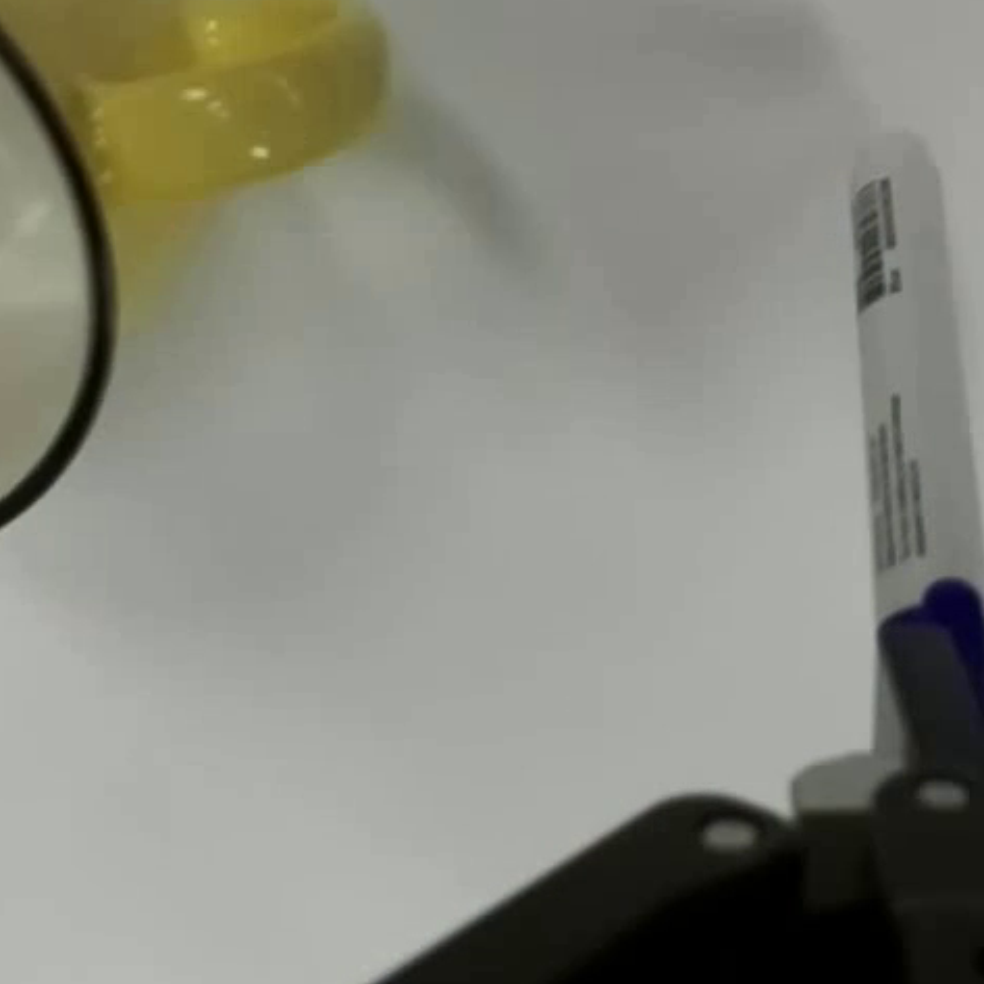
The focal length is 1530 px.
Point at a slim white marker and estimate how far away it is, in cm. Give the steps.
Pixel: (916, 385)
Edges: (866, 422), (966, 412)
Apparent size = √((966 − 866)² + (422 − 412)²) = 100 px
True size ≈ 1.4 cm
Distance from the camera = focal length × true size ÷ apparent size = 1530 × 1.4 ÷ 100 = 21.4 cm
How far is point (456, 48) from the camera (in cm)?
26.7
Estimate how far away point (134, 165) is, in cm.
19.5
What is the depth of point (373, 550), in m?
0.32
